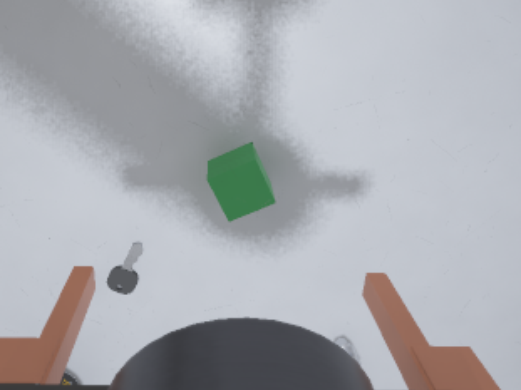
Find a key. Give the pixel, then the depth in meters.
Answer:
(126, 272), 0.313 meters

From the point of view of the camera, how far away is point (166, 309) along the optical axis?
13.12 inches

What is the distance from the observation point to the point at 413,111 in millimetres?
285

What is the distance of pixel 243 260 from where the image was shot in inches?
12.61

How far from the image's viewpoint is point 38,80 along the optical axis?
10.09 inches

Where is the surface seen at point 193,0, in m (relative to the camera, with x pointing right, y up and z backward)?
(-0.036, 0.105, -0.246)

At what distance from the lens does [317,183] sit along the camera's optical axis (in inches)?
11.80

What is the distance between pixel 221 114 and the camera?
0.902 ft

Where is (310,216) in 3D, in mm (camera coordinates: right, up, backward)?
(32, -14, -310)

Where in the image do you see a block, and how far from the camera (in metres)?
(240, 181), 0.262 metres

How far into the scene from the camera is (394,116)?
285mm

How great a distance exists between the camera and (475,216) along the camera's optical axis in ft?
1.049
